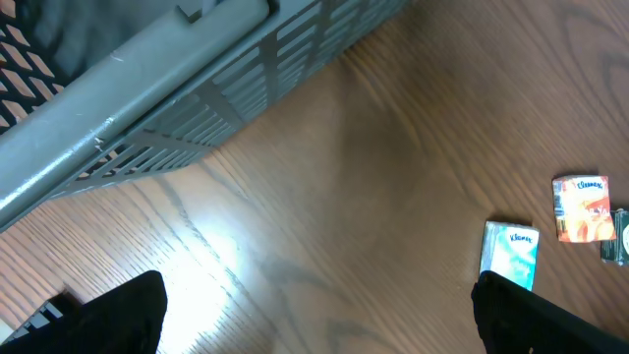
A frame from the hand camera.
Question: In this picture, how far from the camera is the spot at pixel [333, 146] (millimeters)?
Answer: 358 millimeters.

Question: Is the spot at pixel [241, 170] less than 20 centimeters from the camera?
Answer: Nope.

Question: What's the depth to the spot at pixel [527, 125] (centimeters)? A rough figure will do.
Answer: 38 centimeters.

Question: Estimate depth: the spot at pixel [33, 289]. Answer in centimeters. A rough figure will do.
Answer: 33 centimeters.

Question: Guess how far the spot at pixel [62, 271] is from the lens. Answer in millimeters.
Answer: 330 millimeters.

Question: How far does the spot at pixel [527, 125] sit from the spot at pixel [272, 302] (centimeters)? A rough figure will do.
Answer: 36 centimeters.

